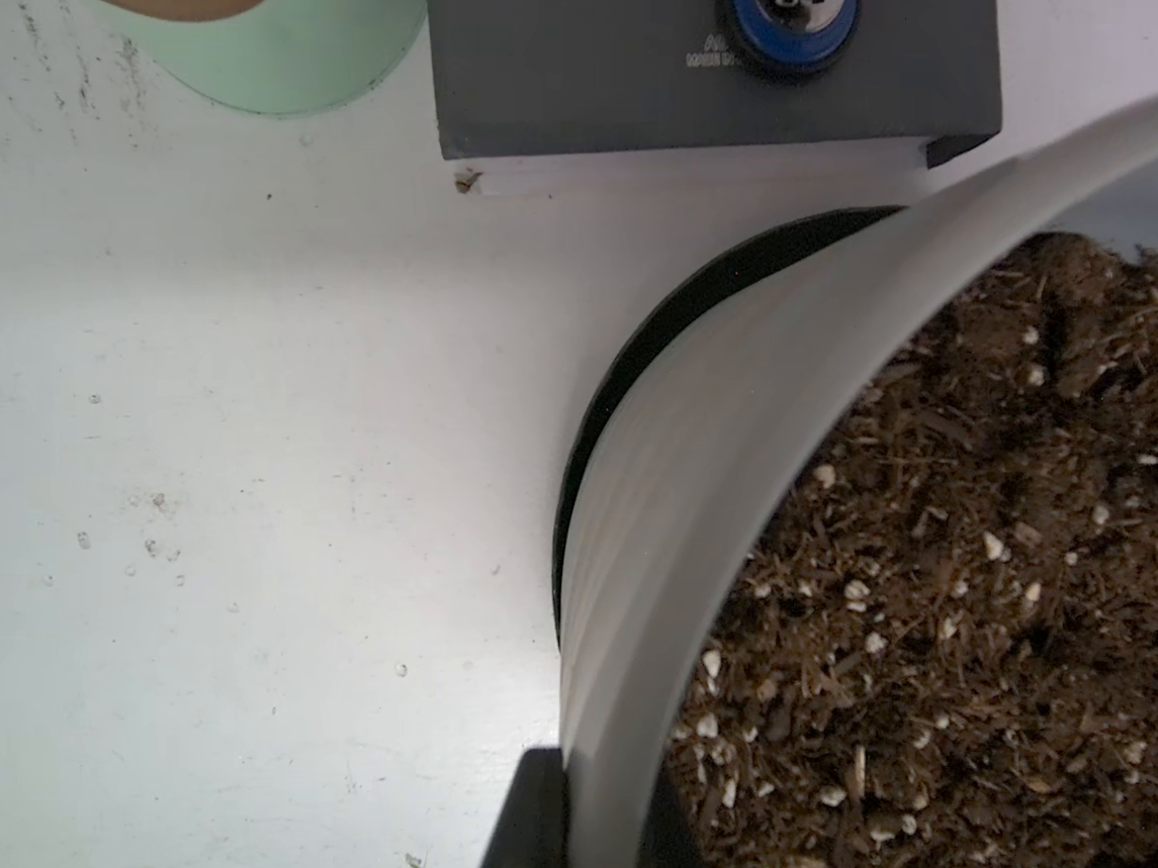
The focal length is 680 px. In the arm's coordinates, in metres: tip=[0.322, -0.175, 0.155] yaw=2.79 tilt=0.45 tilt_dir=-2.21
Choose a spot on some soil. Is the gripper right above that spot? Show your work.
Soil: at (1017, 739)
Spot straight below the gripper: (599, 780)
Error right in the image: about 0.095 m
Error up in the image: about -0.021 m, ignoring height (the point only appears above the landing spot because of the viewpoint)
Image right, in the arm's axes = (cos(yaw), sin(yaw)) = (cos(2.79), sin(2.79)) = (-0.939, 0.344)
Image up, in the arm's axes = (-sin(yaw), cos(yaw)) = (-0.344, -0.939)
Move = error right * image right + error up * image up = 0.095 * (-0.939, 0.344) + (-0.021) * (-0.344, -0.939) = (-0.082, 0.052) m
Target = tip + move = (0.322, -0.175) + (-0.082, 0.052) = (0.240, -0.123) m
Distance to move = sqrt((-0.082)^2 + 0.052^2) = 0.097 m
Lined up (within 0.02 m)? 0.097 >= 0.02, so no
